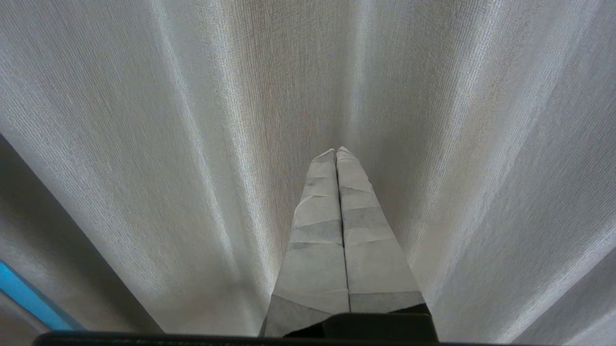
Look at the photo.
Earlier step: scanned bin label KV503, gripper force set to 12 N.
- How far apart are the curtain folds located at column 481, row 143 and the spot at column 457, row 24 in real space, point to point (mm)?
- Just about 89 millimeters.
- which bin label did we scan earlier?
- The scanned bin label was KV503.
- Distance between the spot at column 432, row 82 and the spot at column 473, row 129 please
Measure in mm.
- Roughly 49 millimeters in a straight line.
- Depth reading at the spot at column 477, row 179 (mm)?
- Close to 241 millimeters.
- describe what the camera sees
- Two pale, tapered gripper fingers point toward grey-beige draped fabric, with a bright blue strip at the lower left.
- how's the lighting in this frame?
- Dim and uneven, brighter along some folds
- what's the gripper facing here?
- Pale, draped fabric with folds
